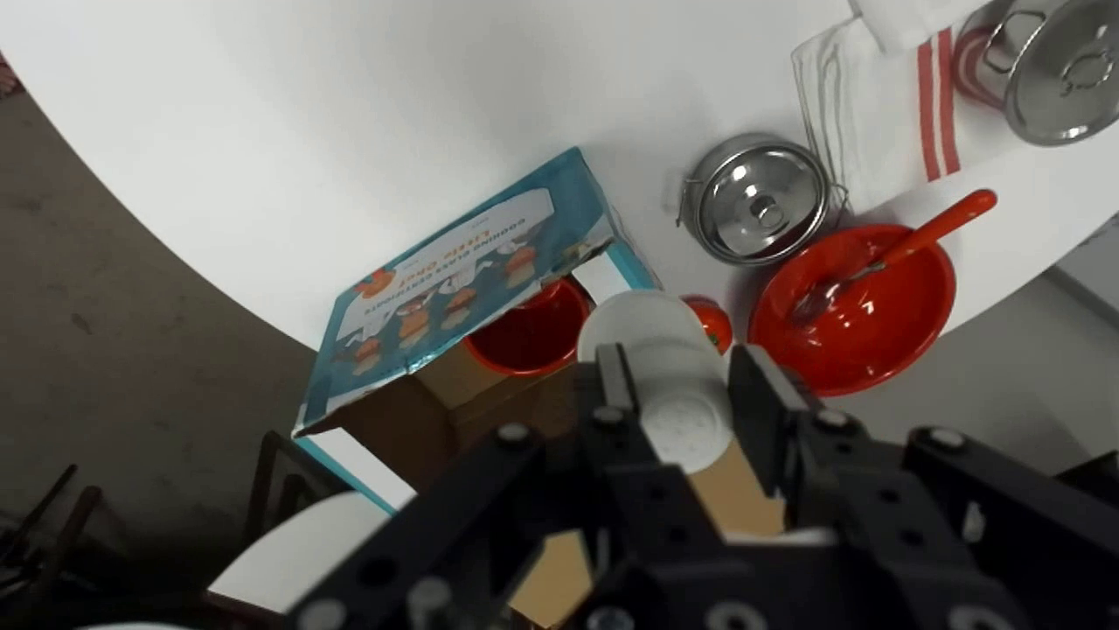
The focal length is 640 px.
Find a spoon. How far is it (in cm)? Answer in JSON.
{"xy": [947, 222], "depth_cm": 44.7}
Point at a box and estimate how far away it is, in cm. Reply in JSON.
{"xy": [446, 280], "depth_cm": 43.5}
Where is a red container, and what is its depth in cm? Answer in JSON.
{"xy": [538, 332], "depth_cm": 53.2}
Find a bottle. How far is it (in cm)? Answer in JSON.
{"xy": [669, 350], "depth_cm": 17.3}
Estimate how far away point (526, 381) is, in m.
0.586
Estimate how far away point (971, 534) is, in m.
0.116
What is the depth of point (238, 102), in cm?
43.4
